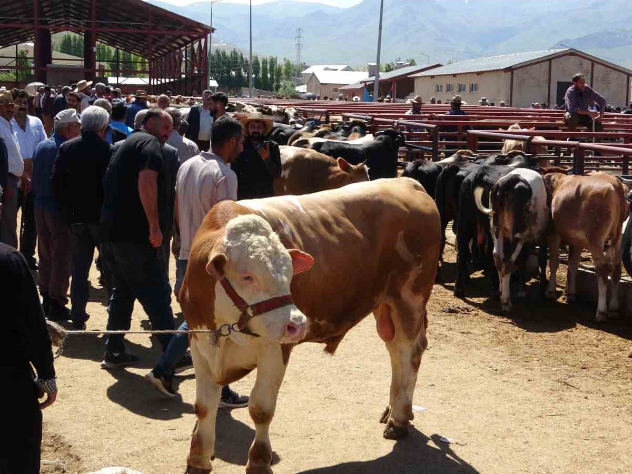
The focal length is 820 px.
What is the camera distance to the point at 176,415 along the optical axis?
5.69 m

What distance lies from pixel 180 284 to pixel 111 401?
1493 millimetres

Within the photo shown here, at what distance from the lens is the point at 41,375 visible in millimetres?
3518

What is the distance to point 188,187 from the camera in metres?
5.70

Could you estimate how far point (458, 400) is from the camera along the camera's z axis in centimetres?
607

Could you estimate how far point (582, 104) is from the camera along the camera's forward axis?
15538 millimetres

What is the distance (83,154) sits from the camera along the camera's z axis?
7.10 meters

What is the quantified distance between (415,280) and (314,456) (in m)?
1.30

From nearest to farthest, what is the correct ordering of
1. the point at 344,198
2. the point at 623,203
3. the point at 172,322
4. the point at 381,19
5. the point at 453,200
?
1. the point at 344,198
2. the point at 172,322
3. the point at 623,203
4. the point at 453,200
5. the point at 381,19

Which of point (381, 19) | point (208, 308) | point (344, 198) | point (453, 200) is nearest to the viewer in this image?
point (208, 308)

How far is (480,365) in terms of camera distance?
6.98m

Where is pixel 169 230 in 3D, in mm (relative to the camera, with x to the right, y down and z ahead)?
(-1143, -52, 6435)

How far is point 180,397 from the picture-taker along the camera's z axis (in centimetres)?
607

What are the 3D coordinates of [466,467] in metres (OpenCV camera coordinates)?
(0.91, 1.40, 4.91)

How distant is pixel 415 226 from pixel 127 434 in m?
2.31

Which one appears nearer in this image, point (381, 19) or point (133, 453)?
point (133, 453)

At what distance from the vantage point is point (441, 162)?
462 inches

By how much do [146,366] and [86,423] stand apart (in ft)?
4.23

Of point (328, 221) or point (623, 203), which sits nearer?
point (328, 221)

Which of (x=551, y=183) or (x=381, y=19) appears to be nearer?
(x=551, y=183)

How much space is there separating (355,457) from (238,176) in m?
3.27

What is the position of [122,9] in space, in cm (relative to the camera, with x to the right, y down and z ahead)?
(-1047, -1237, 4471)

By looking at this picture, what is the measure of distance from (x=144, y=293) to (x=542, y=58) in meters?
43.9
